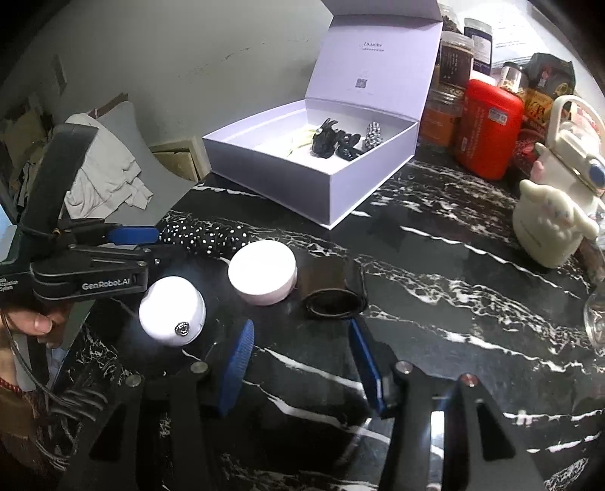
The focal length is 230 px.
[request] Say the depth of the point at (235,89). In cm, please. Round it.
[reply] 53 cm
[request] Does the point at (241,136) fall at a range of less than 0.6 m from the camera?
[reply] Yes
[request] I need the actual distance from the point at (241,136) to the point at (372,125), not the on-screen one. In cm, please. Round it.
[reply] 20 cm
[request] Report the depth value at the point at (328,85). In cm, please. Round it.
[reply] 33 cm
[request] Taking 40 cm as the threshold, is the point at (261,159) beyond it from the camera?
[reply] No
